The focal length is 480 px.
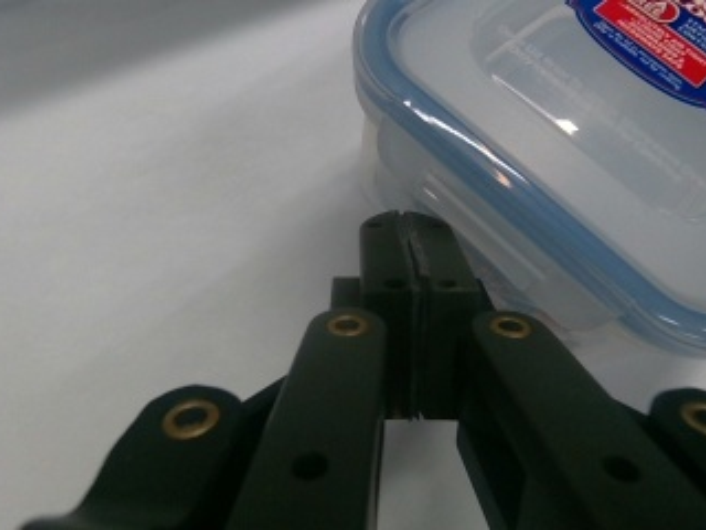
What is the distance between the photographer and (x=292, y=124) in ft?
0.46

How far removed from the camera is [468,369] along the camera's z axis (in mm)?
77

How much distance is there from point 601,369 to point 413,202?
0.188 ft

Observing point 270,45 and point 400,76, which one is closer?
point 400,76

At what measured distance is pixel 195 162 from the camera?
0.13 meters

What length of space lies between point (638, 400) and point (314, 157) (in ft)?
0.34

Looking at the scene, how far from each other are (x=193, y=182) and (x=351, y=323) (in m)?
0.07

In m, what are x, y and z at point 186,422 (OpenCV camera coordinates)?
(-0.021, 0.020, 0.061)

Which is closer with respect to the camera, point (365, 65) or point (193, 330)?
point (365, 65)

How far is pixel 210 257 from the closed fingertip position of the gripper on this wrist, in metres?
0.05

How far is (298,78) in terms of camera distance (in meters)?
0.15

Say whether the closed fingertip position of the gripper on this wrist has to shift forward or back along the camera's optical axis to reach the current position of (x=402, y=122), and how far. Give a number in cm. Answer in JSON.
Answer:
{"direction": "back", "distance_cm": 2.1}

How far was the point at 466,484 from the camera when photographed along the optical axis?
105mm

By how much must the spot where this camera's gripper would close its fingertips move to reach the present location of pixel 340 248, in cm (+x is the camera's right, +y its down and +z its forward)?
(-1.7, -0.6, 1.4)

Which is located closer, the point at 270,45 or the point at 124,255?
the point at 124,255

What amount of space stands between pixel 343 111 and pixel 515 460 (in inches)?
4.30

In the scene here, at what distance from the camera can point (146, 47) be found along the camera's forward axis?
145 millimetres

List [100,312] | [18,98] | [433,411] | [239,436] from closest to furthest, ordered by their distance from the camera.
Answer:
[239,436] < [433,411] < [100,312] < [18,98]

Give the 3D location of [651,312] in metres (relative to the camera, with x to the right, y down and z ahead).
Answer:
(0.052, 0.008, 0.080)

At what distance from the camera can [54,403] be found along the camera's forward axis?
0.10 m

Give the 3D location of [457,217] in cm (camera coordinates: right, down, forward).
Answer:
(2.2, -1.0, 10.0)

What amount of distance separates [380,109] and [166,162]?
0.07 metres

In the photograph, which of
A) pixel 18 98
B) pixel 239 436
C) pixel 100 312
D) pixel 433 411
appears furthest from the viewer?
pixel 18 98

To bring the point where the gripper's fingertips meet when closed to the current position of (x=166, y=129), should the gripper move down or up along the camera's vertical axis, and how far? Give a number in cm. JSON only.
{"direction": "up", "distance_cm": 4.0}

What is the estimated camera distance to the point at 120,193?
0.13 m

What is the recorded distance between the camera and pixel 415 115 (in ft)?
0.29
